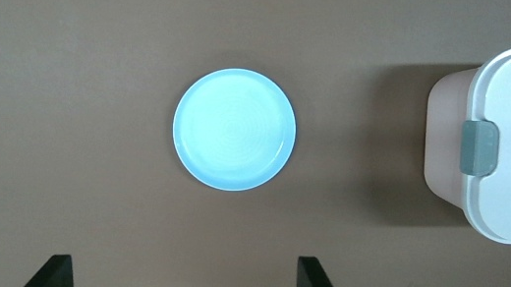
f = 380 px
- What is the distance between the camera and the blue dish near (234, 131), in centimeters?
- 59 cm
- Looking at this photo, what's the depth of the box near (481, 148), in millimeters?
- 443 mm
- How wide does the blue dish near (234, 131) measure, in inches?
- 7 in
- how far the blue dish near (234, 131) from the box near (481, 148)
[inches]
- 12 in
